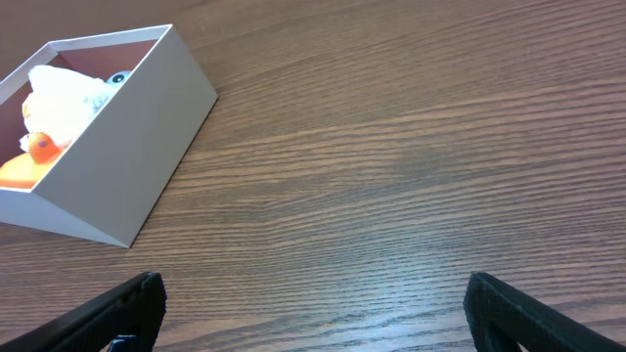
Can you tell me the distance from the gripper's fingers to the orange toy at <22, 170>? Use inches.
12.2 inches
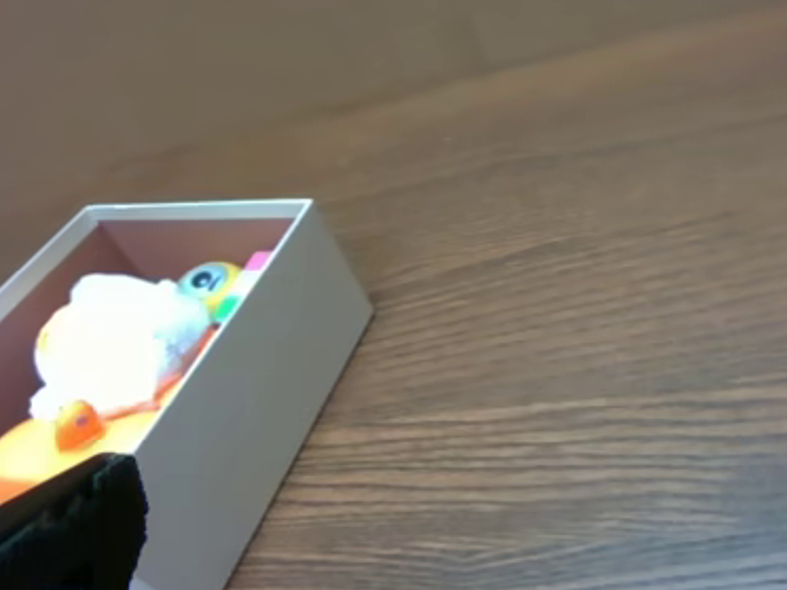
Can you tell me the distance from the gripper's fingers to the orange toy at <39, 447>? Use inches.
12.6 inches
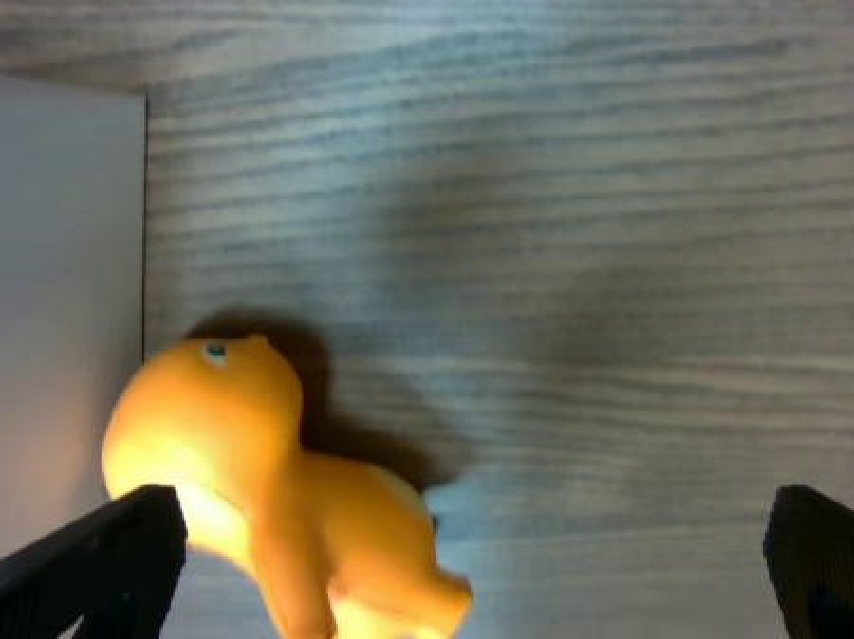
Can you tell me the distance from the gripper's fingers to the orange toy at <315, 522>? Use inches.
4.9 inches
